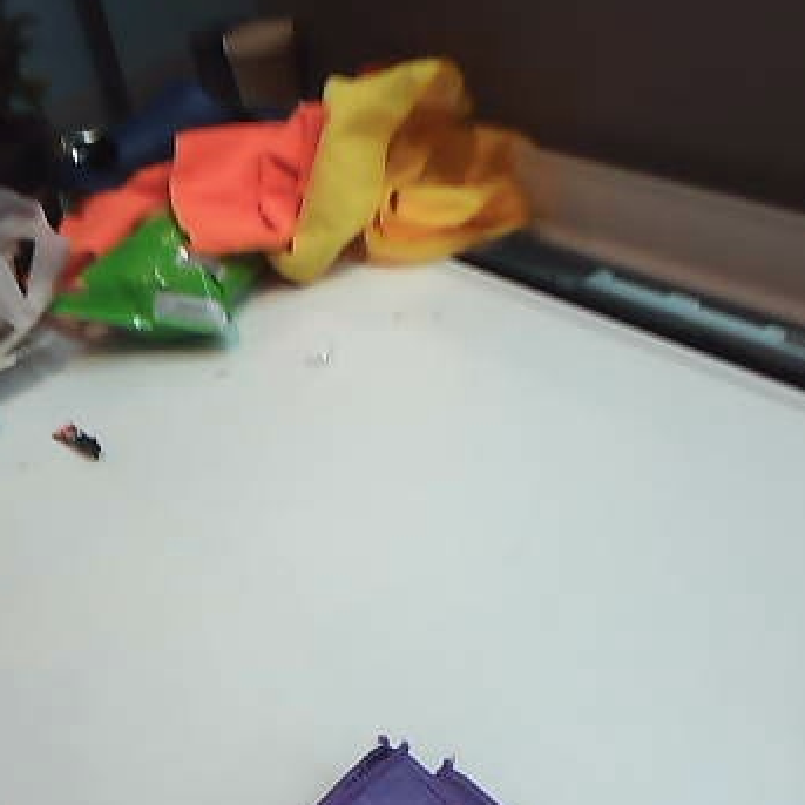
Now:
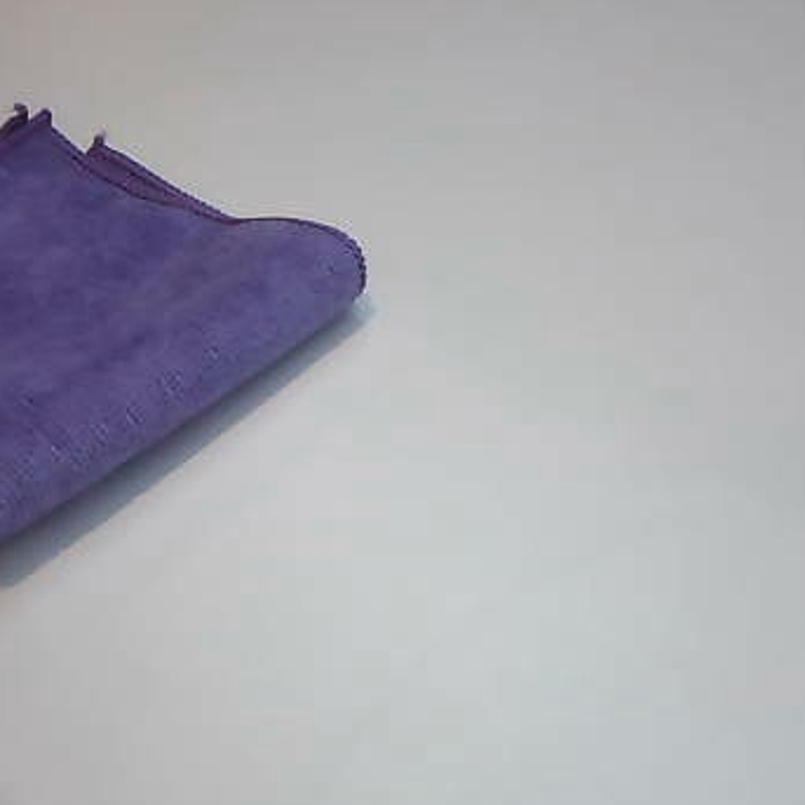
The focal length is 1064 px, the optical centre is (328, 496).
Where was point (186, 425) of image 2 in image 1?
out of view
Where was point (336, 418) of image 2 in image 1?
out of view
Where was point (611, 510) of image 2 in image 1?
out of view
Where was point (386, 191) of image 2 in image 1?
out of view
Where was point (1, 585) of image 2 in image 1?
out of view
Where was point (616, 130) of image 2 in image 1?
out of view
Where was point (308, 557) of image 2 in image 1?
out of view
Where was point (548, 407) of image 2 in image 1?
out of view
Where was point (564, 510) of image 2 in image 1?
out of view
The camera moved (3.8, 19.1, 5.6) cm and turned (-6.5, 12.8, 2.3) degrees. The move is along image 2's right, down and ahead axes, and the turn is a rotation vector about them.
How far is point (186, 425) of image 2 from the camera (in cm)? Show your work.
In image 1: out of view, so can't triangulate
Depth by eye ≈ 30.6 cm
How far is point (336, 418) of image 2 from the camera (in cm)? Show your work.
In image 1: out of view, so can't triangulate
Depth by eye ≈ 30.5 cm
